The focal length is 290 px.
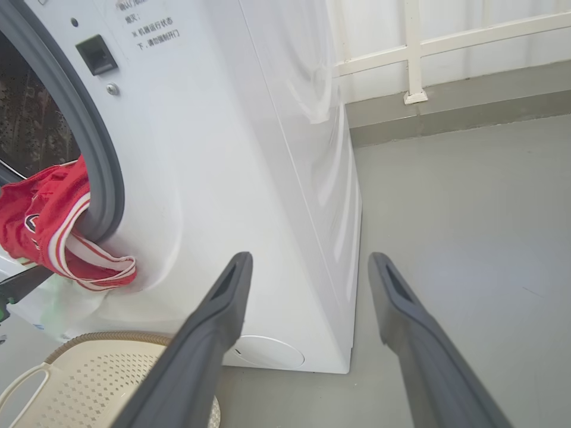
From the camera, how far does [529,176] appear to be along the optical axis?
0.588 m

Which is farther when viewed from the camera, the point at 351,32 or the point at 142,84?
the point at 351,32

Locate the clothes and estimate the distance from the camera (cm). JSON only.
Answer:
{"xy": [40, 223], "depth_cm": 28.1}

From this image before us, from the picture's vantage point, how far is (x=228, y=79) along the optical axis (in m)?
0.163

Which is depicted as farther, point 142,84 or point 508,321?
point 508,321

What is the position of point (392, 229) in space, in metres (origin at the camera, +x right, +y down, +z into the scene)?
(0.226, 0.032, 0.608)

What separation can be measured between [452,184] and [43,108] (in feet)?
2.675

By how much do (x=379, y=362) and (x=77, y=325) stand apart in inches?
18.13

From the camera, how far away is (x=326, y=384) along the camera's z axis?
391 mm

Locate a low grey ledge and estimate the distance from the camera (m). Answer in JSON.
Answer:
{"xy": [514, 113], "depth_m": 0.742}

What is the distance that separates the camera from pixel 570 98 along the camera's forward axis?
0.690 meters

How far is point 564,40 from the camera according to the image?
29.35 inches

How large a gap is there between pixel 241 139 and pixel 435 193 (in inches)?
23.23

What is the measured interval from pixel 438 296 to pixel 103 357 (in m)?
0.532

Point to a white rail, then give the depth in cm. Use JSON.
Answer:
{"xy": [414, 53], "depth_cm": 78.6}

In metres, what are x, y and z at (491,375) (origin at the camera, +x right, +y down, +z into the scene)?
(0.257, 0.203, 0.346)

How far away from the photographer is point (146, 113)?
205 mm

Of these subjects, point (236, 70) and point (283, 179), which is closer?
point (236, 70)

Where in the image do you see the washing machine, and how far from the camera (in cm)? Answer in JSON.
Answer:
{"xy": [229, 148], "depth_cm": 19.0}

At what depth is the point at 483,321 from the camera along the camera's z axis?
1.323 ft

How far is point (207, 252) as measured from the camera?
26.8 centimetres
